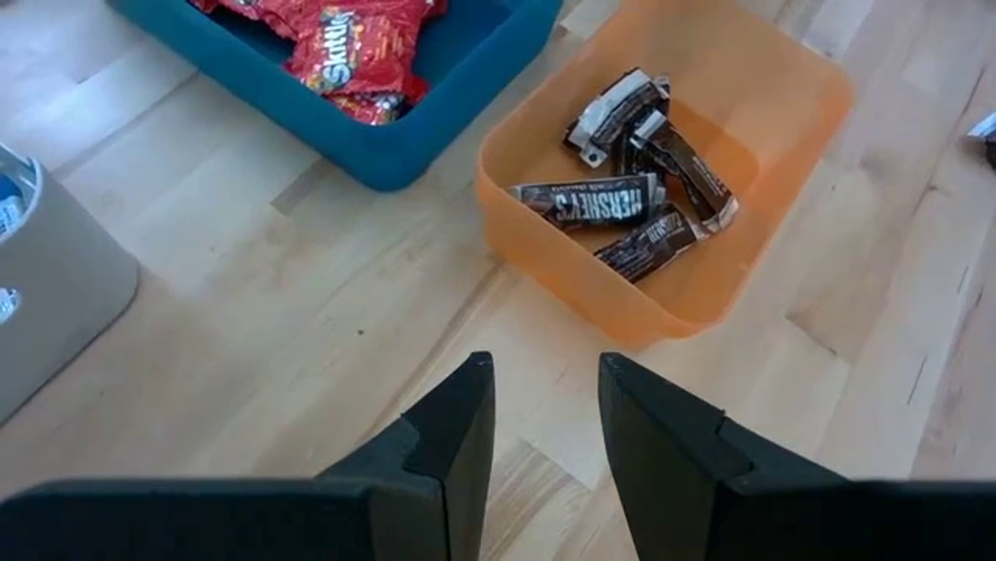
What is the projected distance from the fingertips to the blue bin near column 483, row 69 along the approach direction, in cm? around 18.6cm
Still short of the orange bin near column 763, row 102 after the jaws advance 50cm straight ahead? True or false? false
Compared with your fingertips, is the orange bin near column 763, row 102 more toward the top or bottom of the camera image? top
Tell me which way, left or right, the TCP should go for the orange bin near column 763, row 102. right
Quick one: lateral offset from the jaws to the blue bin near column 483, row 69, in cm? left by 2.1cm
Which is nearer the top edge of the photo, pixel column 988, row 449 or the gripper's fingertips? the gripper's fingertips
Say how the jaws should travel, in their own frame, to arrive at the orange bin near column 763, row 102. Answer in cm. right by 14.7cm, then up by 5.6cm, then forward by 22.6cm
